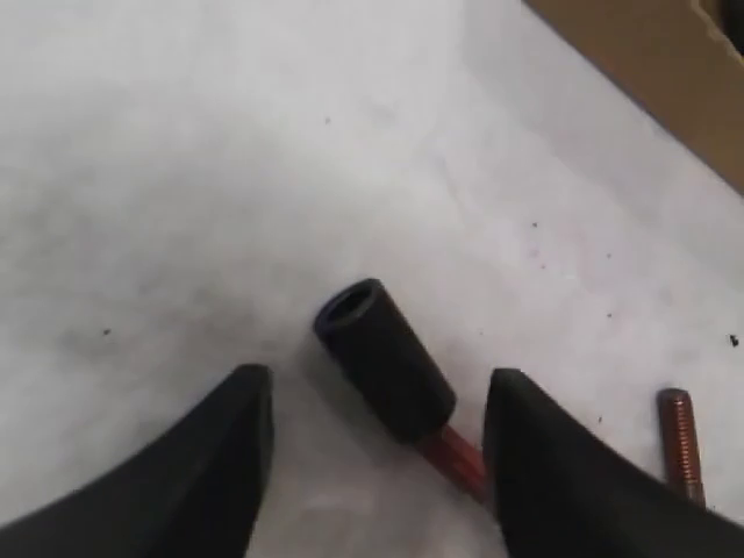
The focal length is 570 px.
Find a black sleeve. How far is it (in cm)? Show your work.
Location: (384, 360)
Edges: (338, 294), (432, 434)
Size in the image = sqrt((432 - 338)**2 + (434 - 294)**2) = 169 px
Actual size ~ 3.6 cm
Depth = focal length * actual size / size in the image = 570 * 3.6 / 169 = 12.1 cm
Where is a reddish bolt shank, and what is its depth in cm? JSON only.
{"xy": [459, 455], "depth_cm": 14.0}
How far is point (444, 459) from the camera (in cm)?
13.9
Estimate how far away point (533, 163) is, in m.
0.162
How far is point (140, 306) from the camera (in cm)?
11.6
